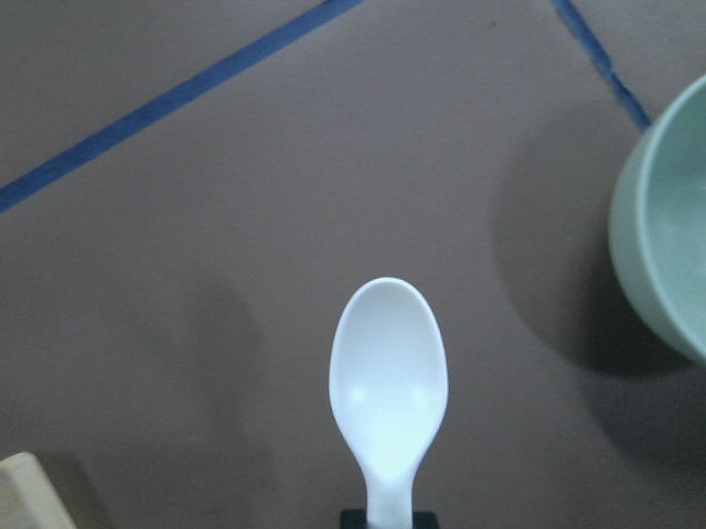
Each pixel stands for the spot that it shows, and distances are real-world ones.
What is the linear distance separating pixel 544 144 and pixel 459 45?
2.58 inches

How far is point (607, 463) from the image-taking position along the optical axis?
0.783 ft

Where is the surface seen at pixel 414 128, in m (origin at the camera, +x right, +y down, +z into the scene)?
(0.030, -0.068, 0.250)

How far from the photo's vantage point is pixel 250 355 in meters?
0.229

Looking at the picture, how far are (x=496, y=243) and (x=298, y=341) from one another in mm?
105

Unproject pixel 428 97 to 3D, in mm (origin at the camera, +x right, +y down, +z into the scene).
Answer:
(37, -84, 252)

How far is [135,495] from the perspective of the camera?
0.707 feet

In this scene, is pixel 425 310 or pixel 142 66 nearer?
pixel 425 310

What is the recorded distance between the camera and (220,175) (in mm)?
238

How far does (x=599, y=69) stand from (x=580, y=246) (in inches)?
3.66

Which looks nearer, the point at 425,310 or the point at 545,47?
the point at 425,310

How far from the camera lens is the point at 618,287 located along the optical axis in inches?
9.87

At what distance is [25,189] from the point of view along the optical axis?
0.756ft

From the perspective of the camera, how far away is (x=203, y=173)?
23.8cm

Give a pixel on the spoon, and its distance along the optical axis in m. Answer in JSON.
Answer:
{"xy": [388, 386], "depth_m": 0.148}

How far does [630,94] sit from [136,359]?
27.2 cm

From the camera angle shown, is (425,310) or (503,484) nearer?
(425,310)

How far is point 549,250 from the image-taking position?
24.8 centimetres
